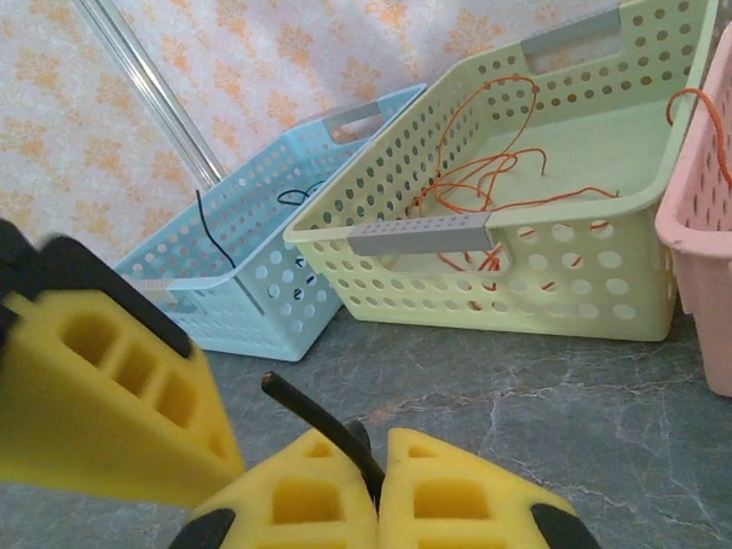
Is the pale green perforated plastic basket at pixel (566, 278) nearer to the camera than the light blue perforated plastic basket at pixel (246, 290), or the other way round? the pale green perforated plastic basket
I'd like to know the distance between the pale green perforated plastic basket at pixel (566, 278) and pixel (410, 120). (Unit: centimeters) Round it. 23 cm
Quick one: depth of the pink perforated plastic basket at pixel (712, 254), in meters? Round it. 0.13 m
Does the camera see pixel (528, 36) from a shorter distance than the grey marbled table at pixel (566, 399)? no
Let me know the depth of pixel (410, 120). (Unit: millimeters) 392 mm
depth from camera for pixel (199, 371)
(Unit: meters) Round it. 0.11 m
